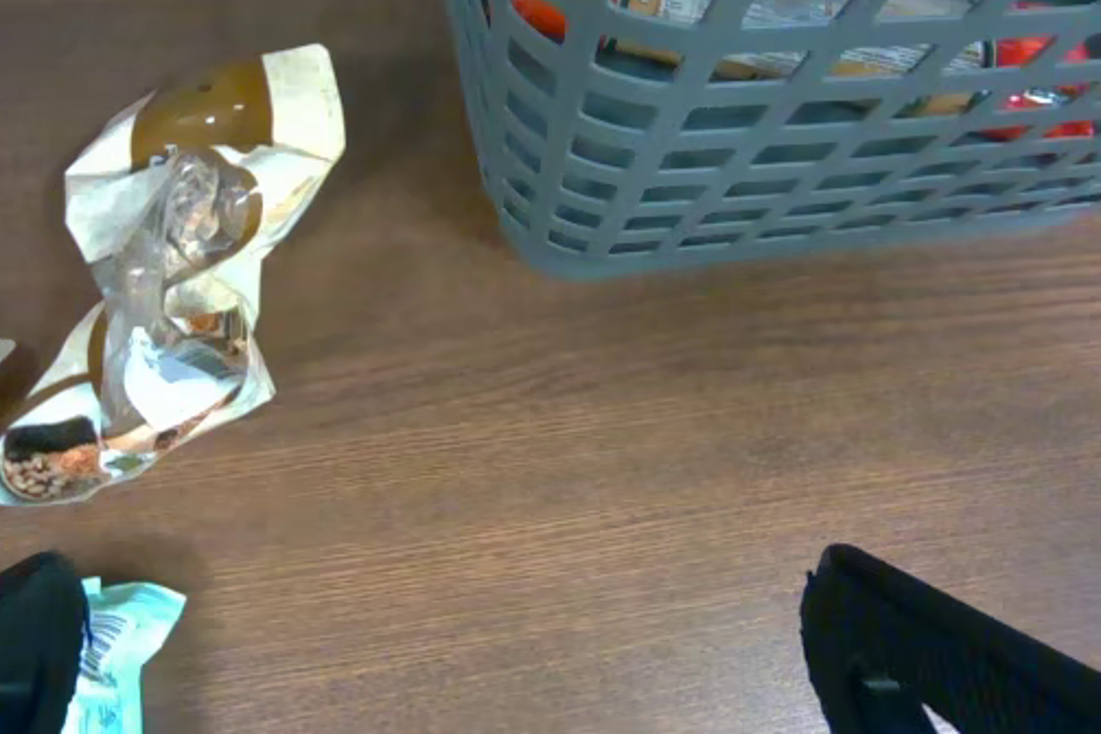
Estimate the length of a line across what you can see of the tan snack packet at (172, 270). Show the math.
Actual size ≈ 19.5 cm
Opposite edges: (108, 484), (236, 63)
Size in the image = √((236 − 108)² + (484 − 63)²) = 440 px
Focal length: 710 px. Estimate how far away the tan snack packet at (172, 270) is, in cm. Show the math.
Distance = focal length × actual size / size in the image = 710 × 19.5 / 440 = 31.5 cm
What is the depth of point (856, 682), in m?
0.086
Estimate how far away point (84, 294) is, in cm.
33.4
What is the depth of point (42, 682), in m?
0.085
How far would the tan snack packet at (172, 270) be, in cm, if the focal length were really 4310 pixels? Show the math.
Distance = focal length × actual size / size in the image = 4310 × 19.5 / 440 = 191.0 cm
